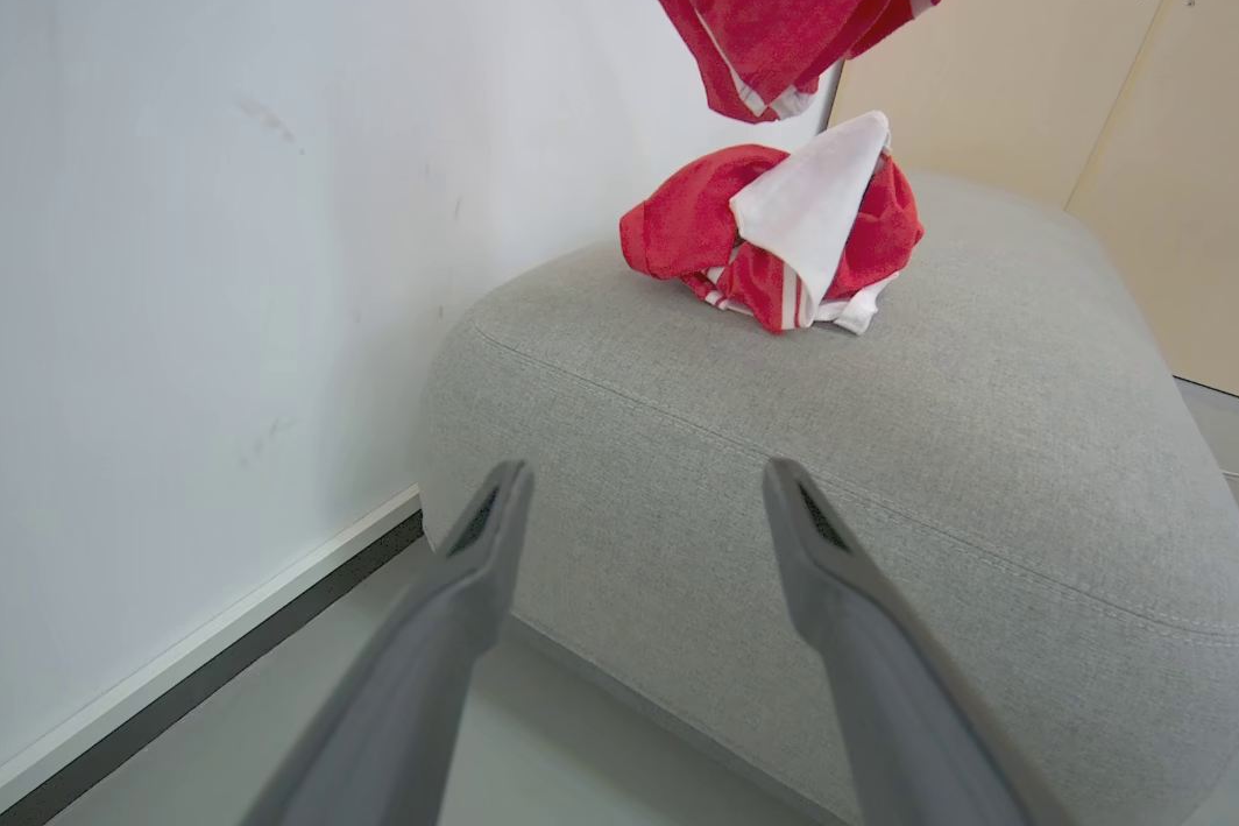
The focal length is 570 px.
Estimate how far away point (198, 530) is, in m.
0.43
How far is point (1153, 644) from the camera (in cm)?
25.9
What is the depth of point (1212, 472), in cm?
32.9
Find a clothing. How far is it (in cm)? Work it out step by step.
Pixel: (779, 230)
Opposite edges: (652, 276), (915, 210)
Size in pixels = √((915 - 652)² + (276 - 210)²) = 271 px
Actual size ≈ 17.5 cm
Depth = focal length × actual size / size in pixels = 570 × 17.5 / 271 = 36.8 cm
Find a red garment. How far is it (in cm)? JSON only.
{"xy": [681, 241], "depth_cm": 38.6}
